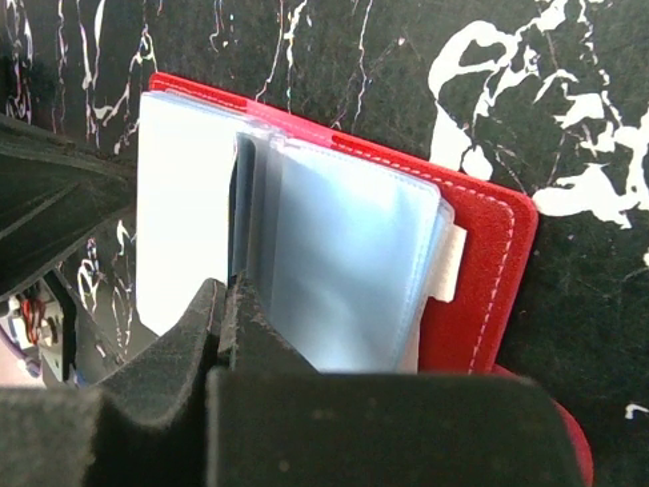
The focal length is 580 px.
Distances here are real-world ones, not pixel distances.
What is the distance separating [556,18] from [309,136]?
7.2cm

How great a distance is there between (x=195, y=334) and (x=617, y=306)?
0.08 metres

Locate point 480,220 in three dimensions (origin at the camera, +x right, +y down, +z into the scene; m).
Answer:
(0.034, -0.005, 0.134)

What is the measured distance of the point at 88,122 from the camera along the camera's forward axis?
0.28 metres

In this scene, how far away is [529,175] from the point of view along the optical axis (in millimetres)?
126

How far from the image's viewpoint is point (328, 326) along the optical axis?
16.3cm

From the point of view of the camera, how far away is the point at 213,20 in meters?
0.19

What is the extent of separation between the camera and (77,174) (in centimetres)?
21.2

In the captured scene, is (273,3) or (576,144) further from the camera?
(273,3)

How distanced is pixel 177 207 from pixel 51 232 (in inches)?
2.40

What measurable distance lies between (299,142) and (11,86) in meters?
0.30

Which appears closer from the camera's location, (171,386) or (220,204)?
(171,386)

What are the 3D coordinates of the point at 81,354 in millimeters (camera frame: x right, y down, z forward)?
(-160, 73, 367)

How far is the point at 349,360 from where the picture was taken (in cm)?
16.2

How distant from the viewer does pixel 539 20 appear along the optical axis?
0.388 feet

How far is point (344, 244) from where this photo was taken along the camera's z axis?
15.4 cm

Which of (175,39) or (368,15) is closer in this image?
(368,15)

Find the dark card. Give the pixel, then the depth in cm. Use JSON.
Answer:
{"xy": [243, 208], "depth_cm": 17.3}
